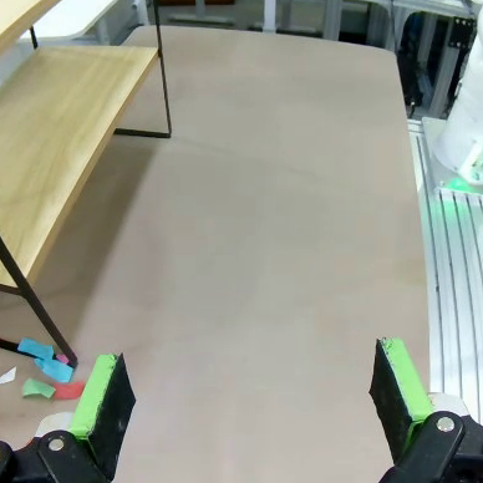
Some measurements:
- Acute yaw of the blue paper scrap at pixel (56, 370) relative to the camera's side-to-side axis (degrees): 18
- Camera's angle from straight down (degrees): 38
